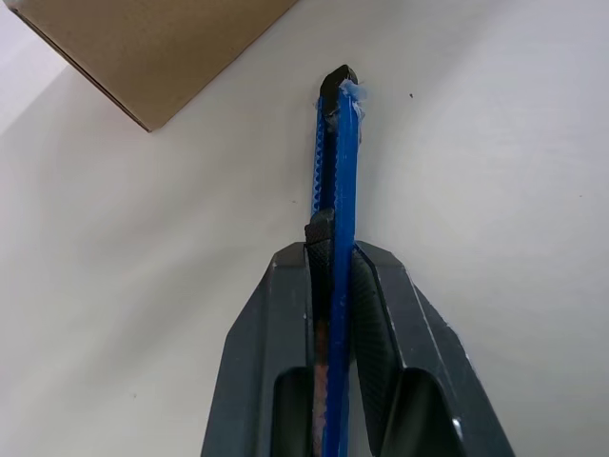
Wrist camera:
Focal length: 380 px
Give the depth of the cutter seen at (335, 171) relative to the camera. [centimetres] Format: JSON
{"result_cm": 9.9}

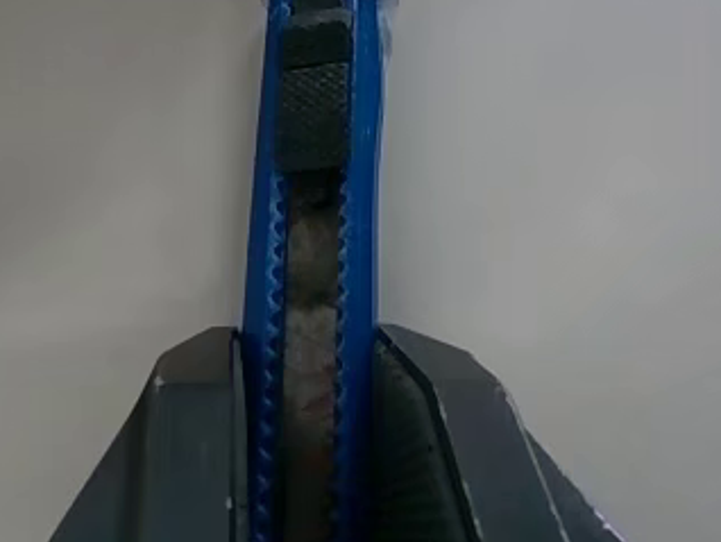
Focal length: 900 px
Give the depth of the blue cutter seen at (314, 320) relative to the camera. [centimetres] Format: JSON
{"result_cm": 9.5}

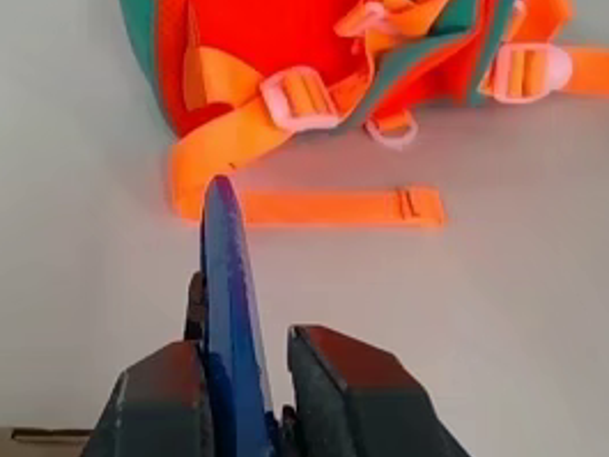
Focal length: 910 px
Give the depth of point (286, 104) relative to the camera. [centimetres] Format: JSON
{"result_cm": 41.5}

